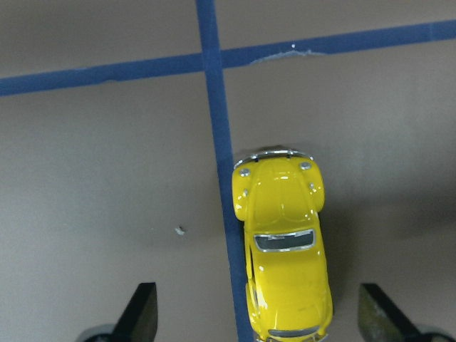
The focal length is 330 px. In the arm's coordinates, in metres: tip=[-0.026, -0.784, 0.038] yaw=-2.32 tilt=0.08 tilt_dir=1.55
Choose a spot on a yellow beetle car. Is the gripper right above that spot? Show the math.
Yellow beetle car: at (278, 183)
Where the gripper would land: (255, 288)
Offset right in the picture: about 0.011 m
Offset up in the picture: about 0.051 m
Picture right, in the arm's axes = (cos(yaw), sin(yaw)) = (cos(-2.32), sin(-2.32)) = (-0.681, -0.732)
Picture up, in the arm's axes = (-sin(yaw), cos(yaw)) = (0.732, -0.681)
Move = offset right * picture right + offset up * picture up = 0.011 * (-0.681, -0.732) + 0.051 * (0.732, -0.681) = (0.030, -0.043) m
New position = tip + move = (-0.026, -0.784) + (0.030, -0.043) = (0.004, -0.827) m
Length of the move = sqrt(0.030^2 + (-0.043)^2) = 0.052 m
Lined up (within 0.02 m)? 0.052 >= 0.02, so no
